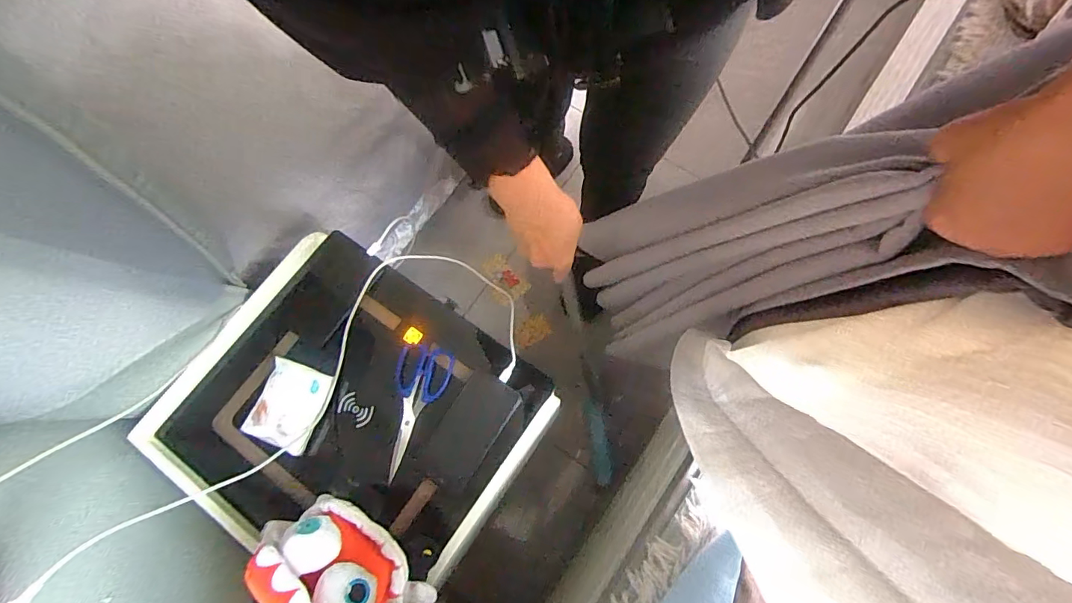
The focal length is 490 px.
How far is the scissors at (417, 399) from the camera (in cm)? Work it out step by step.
Opposite edges: (452, 354), (388, 482)
True span across the line of sight ≈ 19.6 cm
Apparent span = √((452 - 388)² + (482 - 354)²) = 143 px
Distance = focal length × true span / apparent span = 490 × 19.6 / 143 = 67.2 cm
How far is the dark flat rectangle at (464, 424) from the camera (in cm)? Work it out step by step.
Opposite edges: (500, 381), (435, 480)
True span across the line of sight ≈ 16.0 cm
Apparent span = √((500 - 435)² + (480 - 381)²) = 118 px
Distance = focal length × true span / apparent span = 490 × 16.0 / 118 = 66.4 cm
